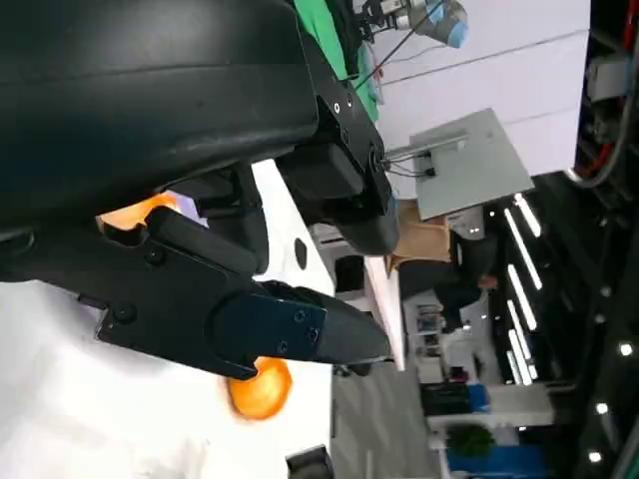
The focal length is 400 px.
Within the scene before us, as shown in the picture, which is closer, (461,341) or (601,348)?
(601,348)

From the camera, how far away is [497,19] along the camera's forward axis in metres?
1.812

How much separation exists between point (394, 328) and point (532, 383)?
4408 mm

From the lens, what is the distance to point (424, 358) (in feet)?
17.025

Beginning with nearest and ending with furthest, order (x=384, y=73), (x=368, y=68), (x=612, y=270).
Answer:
(x=368, y=68) → (x=384, y=73) → (x=612, y=270)

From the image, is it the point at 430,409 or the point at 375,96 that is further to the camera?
the point at 430,409

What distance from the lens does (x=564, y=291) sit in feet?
13.948

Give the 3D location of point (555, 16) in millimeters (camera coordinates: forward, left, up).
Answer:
(1781, -1059, 1035)

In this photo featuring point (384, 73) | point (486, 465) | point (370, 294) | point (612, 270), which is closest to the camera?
point (370, 294)

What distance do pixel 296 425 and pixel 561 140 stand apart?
221.6 cm

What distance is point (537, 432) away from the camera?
185.14 inches

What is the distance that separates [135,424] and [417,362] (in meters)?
5.368

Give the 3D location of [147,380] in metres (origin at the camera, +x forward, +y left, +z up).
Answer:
(0.298, 0.135, -0.107)

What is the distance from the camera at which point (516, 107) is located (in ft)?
6.711

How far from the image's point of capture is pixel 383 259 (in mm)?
1319

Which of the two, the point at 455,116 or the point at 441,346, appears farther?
the point at 441,346

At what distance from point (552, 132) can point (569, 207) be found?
2.238 meters

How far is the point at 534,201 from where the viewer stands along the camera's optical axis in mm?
4561

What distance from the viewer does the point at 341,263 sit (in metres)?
1.792

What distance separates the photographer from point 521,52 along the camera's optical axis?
1.887 meters

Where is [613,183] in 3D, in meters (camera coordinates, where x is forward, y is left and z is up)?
(3.170, -2.356, 0.474)

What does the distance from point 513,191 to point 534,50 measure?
1.123 metres

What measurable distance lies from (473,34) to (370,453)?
278.0cm
